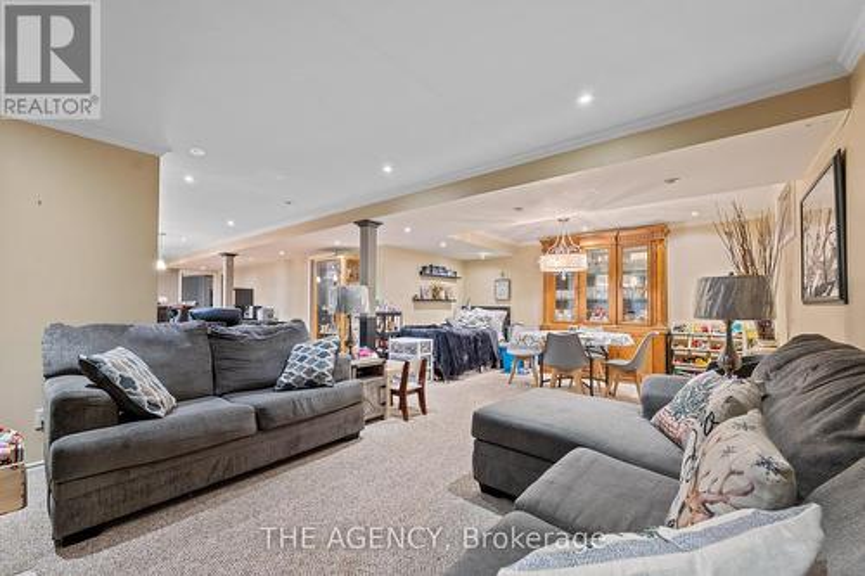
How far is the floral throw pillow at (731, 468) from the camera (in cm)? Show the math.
Opposite edges: (667, 514), (797, 489)
Physical size: about 31.1 cm
Size in pixels = sqrt((797 - 667)^2 + (514 - 489)^2) = 132 px
Focal length: about 380 px
Distance from the camera = focal length * physical size / size in pixels = 380 * 31.1 / 132 = 89.5 cm
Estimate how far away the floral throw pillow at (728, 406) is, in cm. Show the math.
Opposite edges: (700, 419), (762, 388)
Physical size: about 25.6 cm
Size in pixels = sqrt((762 - 700)^2 + (419 - 388)^2) = 69 px
Distance from the camera = focal length * physical size / size in pixels = 380 * 25.6 / 69 = 141.0 cm
